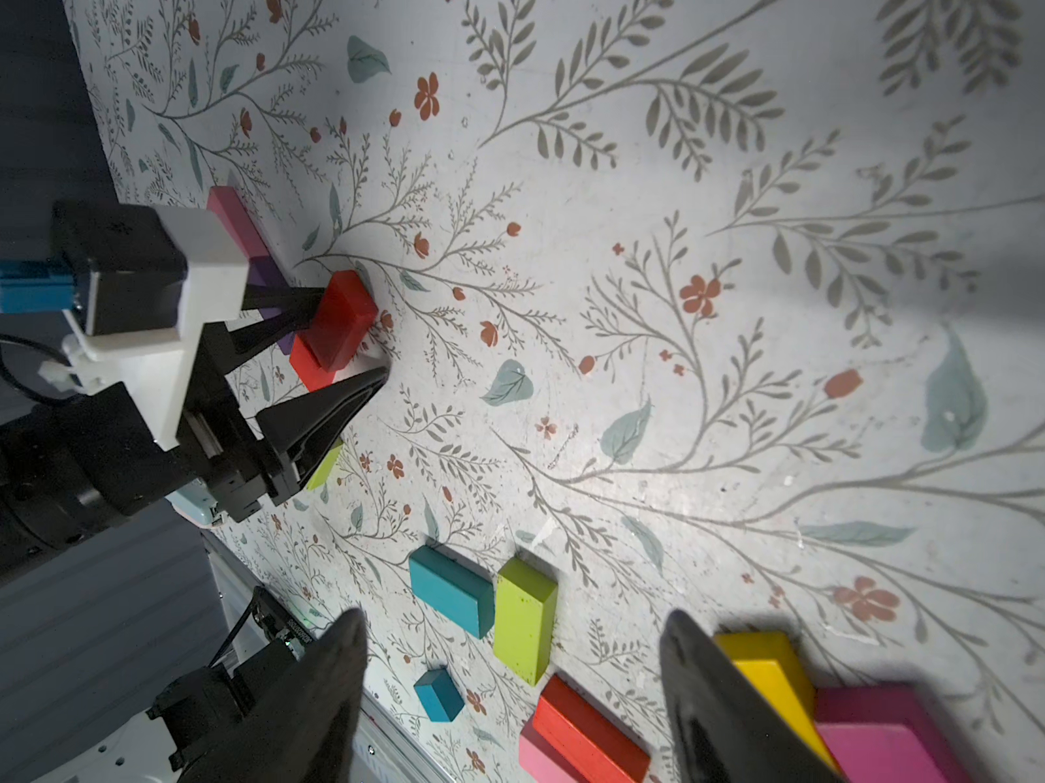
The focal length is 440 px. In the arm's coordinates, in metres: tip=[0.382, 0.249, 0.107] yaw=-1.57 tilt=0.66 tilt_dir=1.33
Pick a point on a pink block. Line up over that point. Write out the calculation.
Pink block: at (874, 724)
Going straight down, the gripper lands at: (673, 456)
Error right in the picture ≈ 0.073 m
Error up in the picture ≈ -0.059 m
Picture right, in the arm's axes = (cos(yaw), sin(yaw)) = (cos(-1.57), sin(-1.57)) = (0.001, -1.000)
Picture up, in the arm's axes = (-sin(yaw), cos(yaw)) = (1.000, 0.001)
Move = error right × picture right + error up × picture up = 0.073 × (0.001, -1.000) + (-0.059) × (1.000, 0.001) = (-0.059, -0.073) m
Goal = tip + move = (0.382, 0.249) + (-0.059, -0.073) = (0.323, 0.176) m
Distance to move = √((-0.059)² + (-0.073)²) = 0.094 m
Already lined up (within 0.02 m)? 0.094 ≥ 0.02, so no
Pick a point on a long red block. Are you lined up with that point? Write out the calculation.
Long red block: at (347, 311)
Going straight down, the gripper lands at: (673, 456)
Error right in the picture ≈ -0.183 m
Error up in the picture ≈ 0.036 m
Picture right, in the arm's axes = (cos(yaw), sin(yaw)) = (cos(-1.57), sin(-1.57)) = (0.001, -1.000)
Picture up, in the arm's axes = (-sin(yaw), cos(yaw)) = (1.000, 0.001)
Move = error right × picture right + error up × picture up = -0.183 × (0.001, -1.000) + 0.036 × (1.000, 0.001) = (0.036, 0.183) m
Goal = tip + move = (0.382, 0.249) + (0.036, 0.183) = (0.418, 0.432) m
Distance to move = √(0.036² + 0.183²) = 0.187 m
Lined up (within 0.02 m)? 0.187 ≥ 0.02, so no
